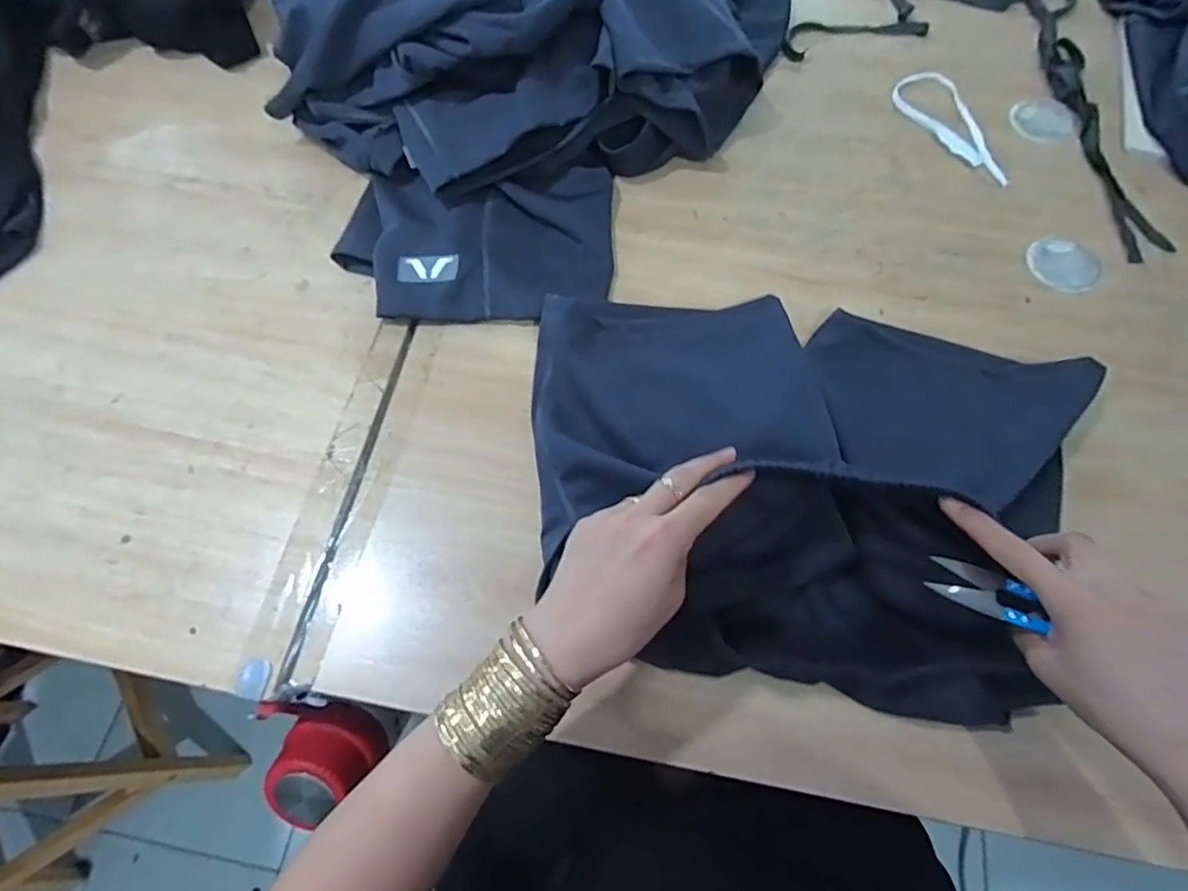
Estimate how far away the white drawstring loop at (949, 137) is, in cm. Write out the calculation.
Opposite edges: (892, 89), (1008, 183)
Physical span ≈ 16.3 cm
Span in the image = sqrt((1008 - 892)^2 + (183 - 89)^2) = 149 px
Focal length ≈ 610 px
Depth = focal length * physical span / span in the image = 610 * 16.3 / 149 = 66.7 cm
